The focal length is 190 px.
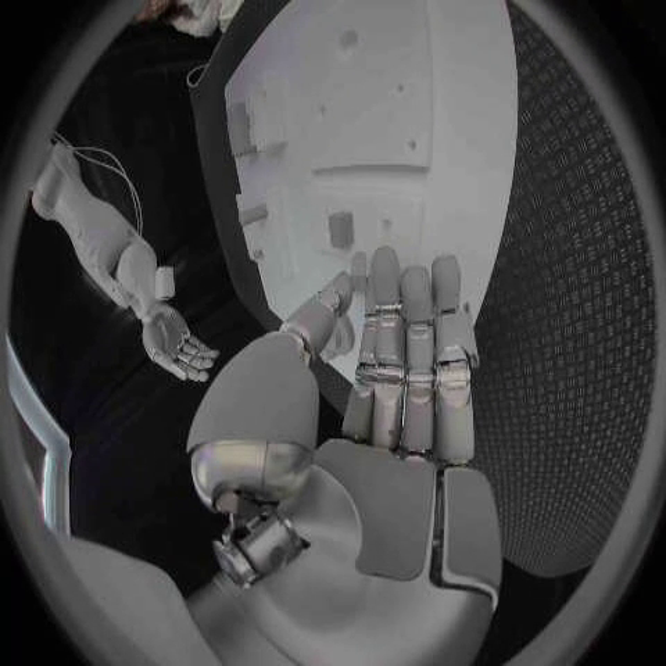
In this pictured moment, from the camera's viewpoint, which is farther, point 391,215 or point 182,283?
point 182,283

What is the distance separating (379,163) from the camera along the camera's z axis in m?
0.107

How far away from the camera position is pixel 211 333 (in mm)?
1072

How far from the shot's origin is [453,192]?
0.091 metres

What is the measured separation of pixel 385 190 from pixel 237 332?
3.755ft

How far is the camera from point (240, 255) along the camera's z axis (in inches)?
17.22

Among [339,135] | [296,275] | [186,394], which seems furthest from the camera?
[186,394]

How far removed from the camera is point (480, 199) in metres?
0.081

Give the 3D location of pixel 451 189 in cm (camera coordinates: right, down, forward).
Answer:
(7.1, -7.1, 9.1)

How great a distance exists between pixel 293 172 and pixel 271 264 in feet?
0.452

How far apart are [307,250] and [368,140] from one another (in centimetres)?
13.1

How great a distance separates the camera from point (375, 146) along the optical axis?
0.103 m

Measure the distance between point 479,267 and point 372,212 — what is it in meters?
0.082

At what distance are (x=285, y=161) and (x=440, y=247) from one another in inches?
7.17

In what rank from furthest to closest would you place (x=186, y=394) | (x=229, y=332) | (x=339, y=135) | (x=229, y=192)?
1. (x=229, y=332)
2. (x=186, y=394)
3. (x=229, y=192)
4. (x=339, y=135)

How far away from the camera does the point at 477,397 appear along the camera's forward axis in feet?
0.450

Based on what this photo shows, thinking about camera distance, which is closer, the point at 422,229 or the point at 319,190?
the point at 422,229

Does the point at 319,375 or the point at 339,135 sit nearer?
the point at 339,135

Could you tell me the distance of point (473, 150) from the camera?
0.231 ft

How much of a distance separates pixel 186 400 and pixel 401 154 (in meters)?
1.119

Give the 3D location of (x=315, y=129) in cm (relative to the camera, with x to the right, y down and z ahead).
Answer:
(-1.9, -14.2, 12.7)

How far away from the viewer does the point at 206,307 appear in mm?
1084

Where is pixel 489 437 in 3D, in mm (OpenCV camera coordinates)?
(152, 84, 140)
